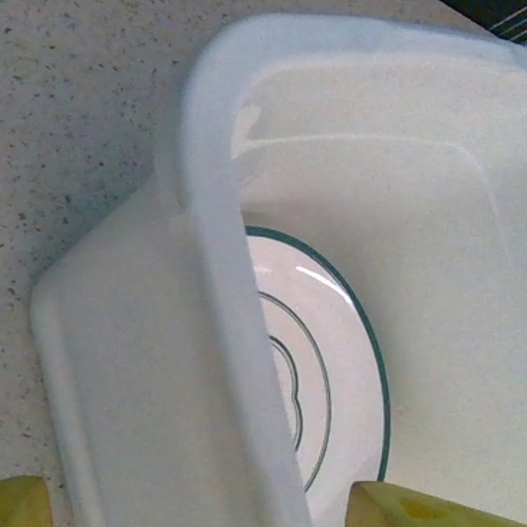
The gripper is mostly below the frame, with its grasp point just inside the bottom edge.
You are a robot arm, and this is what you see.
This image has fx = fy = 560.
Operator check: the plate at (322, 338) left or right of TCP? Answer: With respect to the fingers, the plate at (322, 338) is located on the right.
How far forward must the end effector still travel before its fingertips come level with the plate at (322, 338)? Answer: Depth-wise, along the approach, the plate at (322, 338) lies in front of the fingers by 7.9 inches.
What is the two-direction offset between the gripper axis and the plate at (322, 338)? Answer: In the gripper's own frame, pointing the fingers straight at the plate at (322, 338) calls for a shift of 2.7 inches right and 3.3 inches down.
